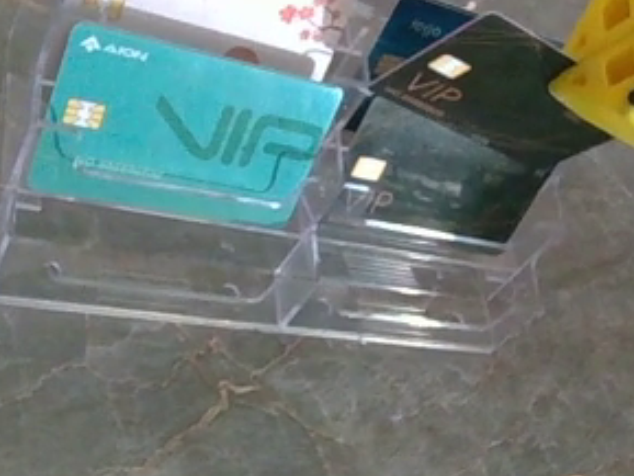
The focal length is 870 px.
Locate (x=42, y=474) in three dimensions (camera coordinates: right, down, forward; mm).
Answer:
(-76, 66, 249)

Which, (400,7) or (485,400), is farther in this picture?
(485,400)

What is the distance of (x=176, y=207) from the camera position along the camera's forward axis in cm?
27.5

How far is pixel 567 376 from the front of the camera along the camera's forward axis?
369mm

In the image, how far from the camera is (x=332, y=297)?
325mm

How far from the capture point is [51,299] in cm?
27.2

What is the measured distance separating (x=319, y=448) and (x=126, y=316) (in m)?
0.078

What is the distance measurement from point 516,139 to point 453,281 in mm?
84

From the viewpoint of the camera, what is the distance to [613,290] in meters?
0.409

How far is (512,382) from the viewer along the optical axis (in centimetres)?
35.1

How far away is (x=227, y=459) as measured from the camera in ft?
0.909

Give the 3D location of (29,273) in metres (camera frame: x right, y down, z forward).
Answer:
(-0.089, 0.010, 0.272)

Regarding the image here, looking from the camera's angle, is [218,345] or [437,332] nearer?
[218,345]

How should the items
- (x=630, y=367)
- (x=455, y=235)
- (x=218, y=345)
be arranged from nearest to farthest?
(x=218, y=345), (x=455, y=235), (x=630, y=367)

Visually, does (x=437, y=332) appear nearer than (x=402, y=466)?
No

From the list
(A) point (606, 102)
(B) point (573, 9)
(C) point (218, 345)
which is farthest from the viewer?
(B) point (573, 9)

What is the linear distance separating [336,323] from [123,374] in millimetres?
83

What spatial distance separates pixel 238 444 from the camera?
281 millimetres

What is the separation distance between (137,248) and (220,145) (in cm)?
5.1

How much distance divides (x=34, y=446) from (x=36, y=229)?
0.225 feet

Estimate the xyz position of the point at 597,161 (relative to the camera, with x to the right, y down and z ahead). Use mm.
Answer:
(149, -41, 452)

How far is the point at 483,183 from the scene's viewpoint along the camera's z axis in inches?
12.29

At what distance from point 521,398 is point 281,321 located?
10.8 cm
